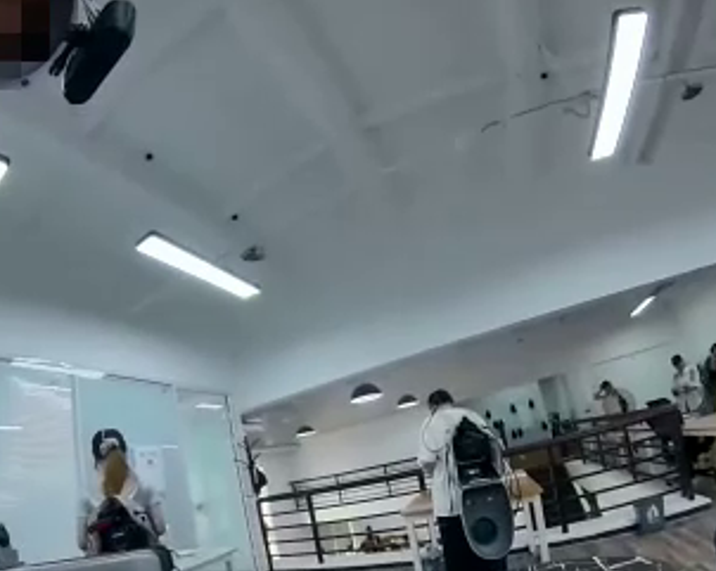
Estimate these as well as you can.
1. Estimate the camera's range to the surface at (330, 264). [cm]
471.0
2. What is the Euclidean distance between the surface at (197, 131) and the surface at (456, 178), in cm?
265.1
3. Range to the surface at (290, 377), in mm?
4303
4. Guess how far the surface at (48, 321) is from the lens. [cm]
271.4
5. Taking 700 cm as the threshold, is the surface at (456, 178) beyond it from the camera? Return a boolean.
False
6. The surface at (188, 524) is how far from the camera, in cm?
279.9
